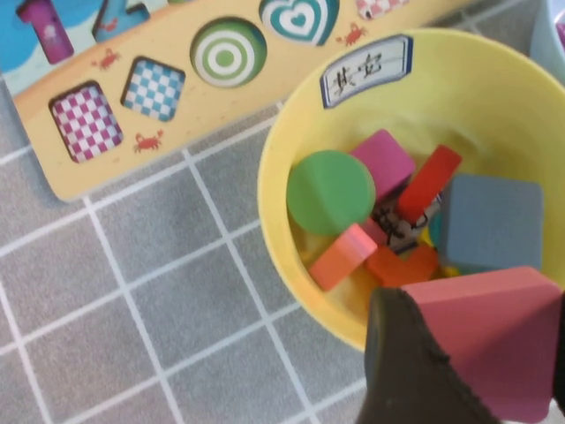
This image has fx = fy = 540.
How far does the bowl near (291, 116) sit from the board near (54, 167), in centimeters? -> 10.7
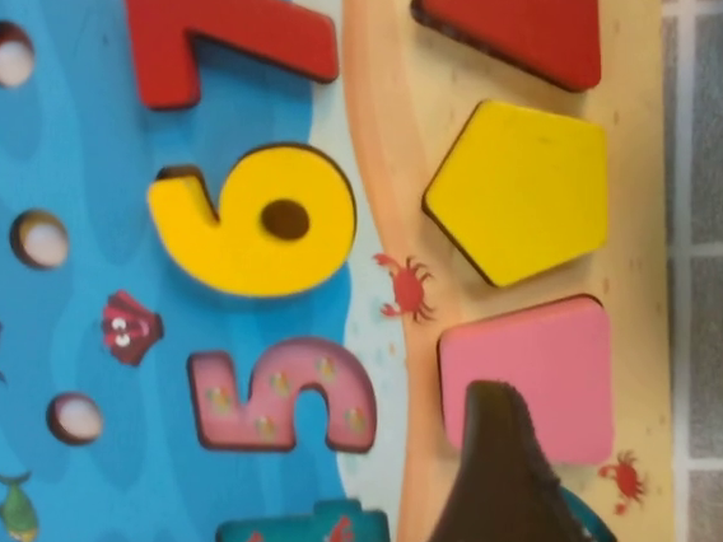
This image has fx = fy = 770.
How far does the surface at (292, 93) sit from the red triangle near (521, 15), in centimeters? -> 4.5
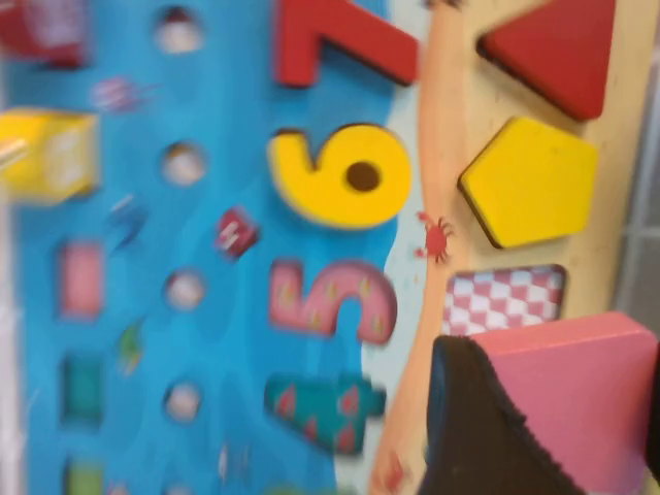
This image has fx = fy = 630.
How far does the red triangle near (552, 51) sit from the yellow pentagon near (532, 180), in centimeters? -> 3.3
